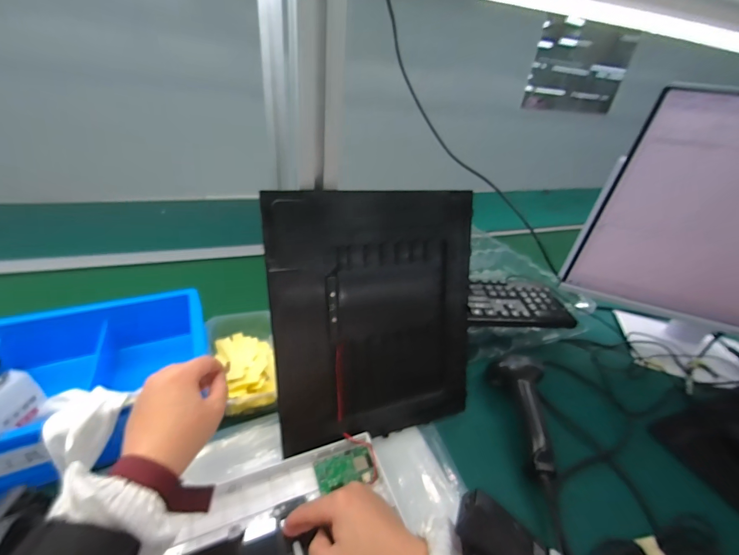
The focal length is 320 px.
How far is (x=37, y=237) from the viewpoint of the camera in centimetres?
82.1

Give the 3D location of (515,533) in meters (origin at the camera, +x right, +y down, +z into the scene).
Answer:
(0.108, 0.190, 0.239)

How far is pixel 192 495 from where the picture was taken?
0.254 meters

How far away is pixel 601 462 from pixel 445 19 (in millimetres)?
906

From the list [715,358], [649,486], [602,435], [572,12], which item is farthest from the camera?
[572,12]

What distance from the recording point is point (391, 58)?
60.8 centimetres

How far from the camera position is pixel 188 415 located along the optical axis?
25.6 cm

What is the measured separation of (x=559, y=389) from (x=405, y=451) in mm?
249

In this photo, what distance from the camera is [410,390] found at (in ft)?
1.315

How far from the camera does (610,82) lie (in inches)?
19.76

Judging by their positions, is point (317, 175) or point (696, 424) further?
point (696, 424)

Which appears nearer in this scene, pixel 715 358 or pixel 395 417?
pixel 395 417

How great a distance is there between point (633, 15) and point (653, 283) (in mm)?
384

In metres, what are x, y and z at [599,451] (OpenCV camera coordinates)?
(0.285, 0.215, 0.398)

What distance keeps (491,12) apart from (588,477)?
2.785ft

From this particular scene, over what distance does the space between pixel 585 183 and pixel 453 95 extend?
425mm

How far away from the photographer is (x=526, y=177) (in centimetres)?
75.7

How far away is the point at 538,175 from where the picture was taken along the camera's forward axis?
28.48 inches

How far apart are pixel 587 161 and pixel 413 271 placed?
45.2 cm

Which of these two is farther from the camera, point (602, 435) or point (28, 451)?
point (602, 435)

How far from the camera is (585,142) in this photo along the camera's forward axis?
58.4cm

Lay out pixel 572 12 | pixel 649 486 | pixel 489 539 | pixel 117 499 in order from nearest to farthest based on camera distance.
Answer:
pixel 117 499 < pixel 489 539 < pixel 649 486 < pixel 572 12

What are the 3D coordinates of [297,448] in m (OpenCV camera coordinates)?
(-0.079, 0.189, 0.355)
